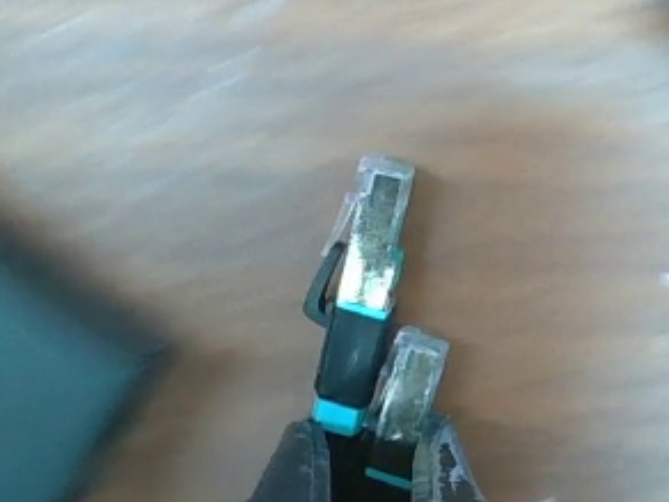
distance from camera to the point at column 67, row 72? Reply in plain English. Roughly 0.156 meters.
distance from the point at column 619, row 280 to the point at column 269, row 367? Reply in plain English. Best guess: 0.060 meters.
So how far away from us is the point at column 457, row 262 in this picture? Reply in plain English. Somewhere near 0.148 meters.
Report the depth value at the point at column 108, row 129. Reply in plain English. Approximately 0.156 meters.
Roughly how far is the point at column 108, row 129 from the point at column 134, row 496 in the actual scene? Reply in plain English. 0.065 meters or so.
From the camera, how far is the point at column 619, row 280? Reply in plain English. The point at column 619, row 280 sits about 0.144 meters away.
